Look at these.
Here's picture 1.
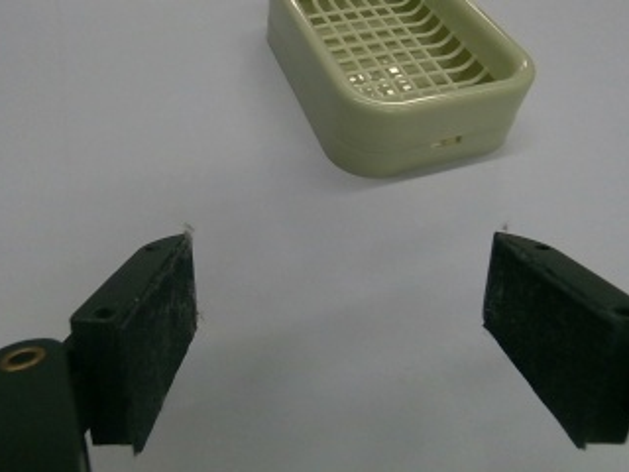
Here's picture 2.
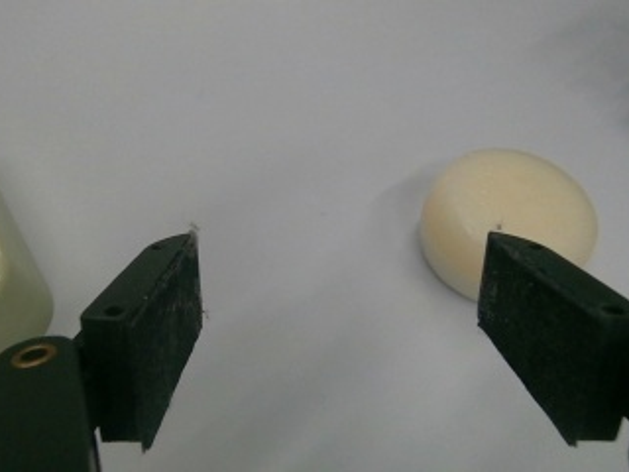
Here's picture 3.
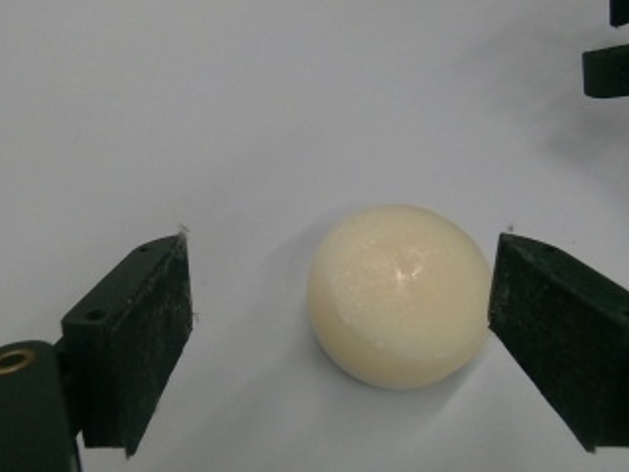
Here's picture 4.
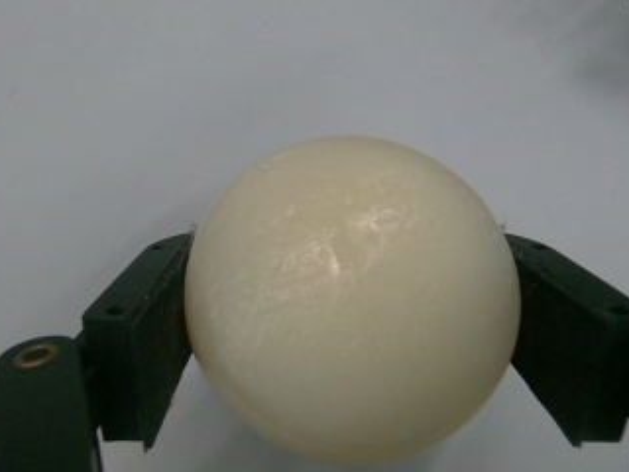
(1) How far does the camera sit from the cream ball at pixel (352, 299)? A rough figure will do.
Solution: About 69 mm.
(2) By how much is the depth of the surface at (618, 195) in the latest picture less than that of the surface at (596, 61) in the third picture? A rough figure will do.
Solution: 43 mm.
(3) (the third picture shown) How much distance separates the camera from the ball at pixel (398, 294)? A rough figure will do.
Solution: About 143 mm.
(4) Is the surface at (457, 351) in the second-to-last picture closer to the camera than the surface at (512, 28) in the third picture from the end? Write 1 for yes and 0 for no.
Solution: 1
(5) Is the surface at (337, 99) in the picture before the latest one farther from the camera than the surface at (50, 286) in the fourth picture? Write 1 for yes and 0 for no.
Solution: 1
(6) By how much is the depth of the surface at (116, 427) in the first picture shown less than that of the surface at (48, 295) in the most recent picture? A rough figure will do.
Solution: 75 mm.
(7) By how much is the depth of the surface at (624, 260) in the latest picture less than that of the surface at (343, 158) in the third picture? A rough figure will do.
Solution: 68 mm.
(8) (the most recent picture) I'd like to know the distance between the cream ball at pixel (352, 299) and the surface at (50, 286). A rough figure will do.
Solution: About 122 mm.
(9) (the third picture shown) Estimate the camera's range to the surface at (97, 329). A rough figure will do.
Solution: About 63 mm.
